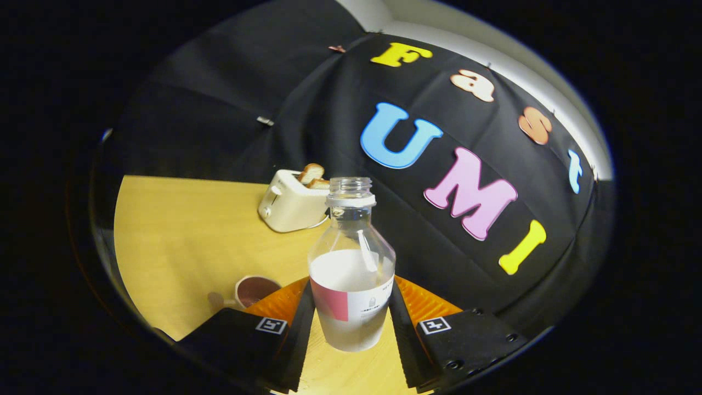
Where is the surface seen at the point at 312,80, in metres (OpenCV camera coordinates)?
(-0.280, -0.915, 0.864)

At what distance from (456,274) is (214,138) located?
149.1cm

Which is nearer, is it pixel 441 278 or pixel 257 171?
pixel 441 278

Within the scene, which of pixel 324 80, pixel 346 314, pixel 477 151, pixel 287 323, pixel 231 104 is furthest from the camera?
pixel 324 80

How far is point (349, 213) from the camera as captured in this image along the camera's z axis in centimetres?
10.6

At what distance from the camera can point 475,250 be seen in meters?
0.61

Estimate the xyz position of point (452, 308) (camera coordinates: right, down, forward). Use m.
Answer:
(0.059, 0.072, 0.080)

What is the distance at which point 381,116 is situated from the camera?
0.75 meters

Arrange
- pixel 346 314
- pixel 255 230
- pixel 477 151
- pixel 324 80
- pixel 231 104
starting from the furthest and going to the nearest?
1. pixel 324 80
2. pixel 231 104
3. pixel 477 151
4. pixel 255 230
5. pixel 346 314

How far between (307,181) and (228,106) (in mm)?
832

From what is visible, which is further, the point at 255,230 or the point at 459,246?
the point at 459,246

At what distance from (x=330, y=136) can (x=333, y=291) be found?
35.11 inches

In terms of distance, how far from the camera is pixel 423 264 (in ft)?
2.28

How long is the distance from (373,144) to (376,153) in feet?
0.17

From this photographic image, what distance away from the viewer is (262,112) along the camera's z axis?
863 mm

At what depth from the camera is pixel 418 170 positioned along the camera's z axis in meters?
0.70

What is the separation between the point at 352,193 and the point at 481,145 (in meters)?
0.78

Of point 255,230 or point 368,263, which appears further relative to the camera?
point 255,230

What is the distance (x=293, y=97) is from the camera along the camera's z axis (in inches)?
35.30

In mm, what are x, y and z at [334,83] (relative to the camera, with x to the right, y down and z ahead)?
(-129, -829, 838)

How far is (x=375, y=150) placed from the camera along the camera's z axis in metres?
0.77

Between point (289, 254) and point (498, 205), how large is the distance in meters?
0.79

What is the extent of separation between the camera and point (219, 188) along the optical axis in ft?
1.72
